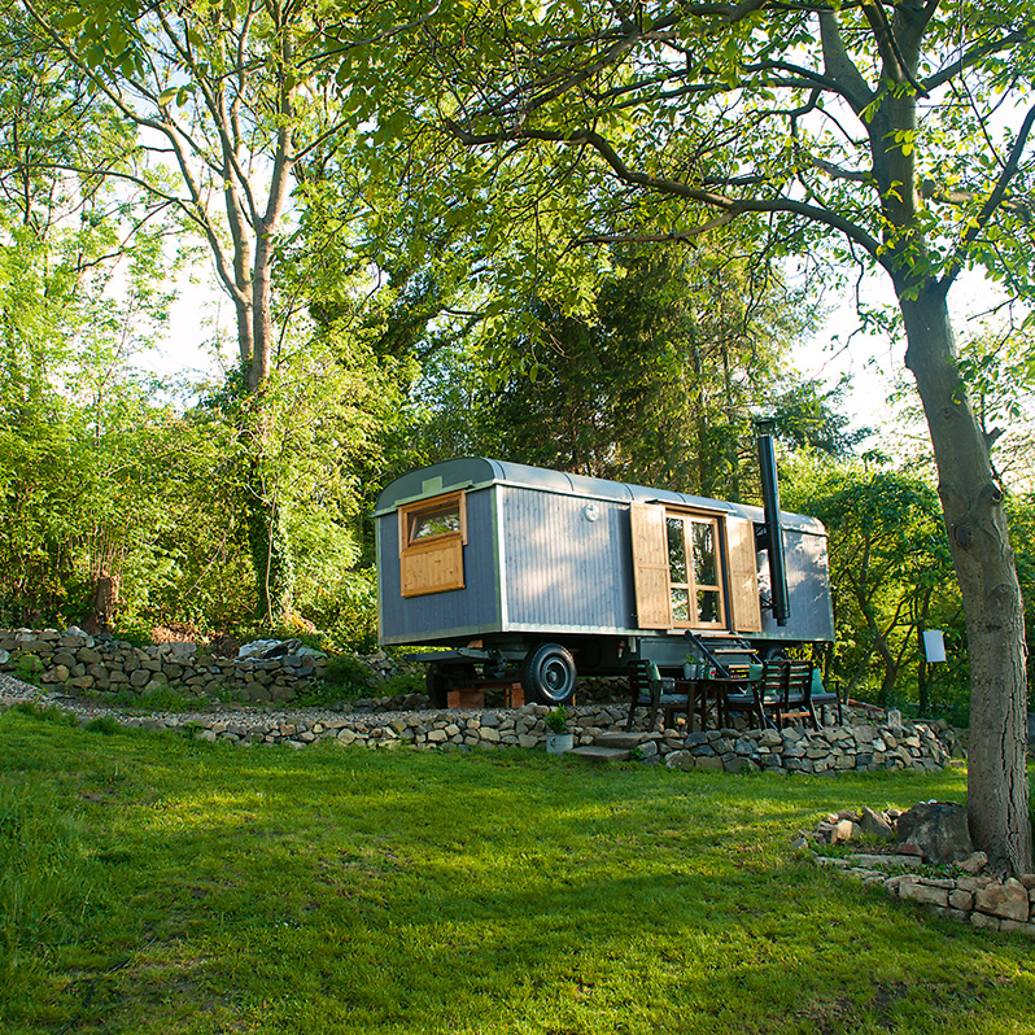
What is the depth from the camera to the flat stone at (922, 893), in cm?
403.5
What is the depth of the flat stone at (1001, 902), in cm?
389.1
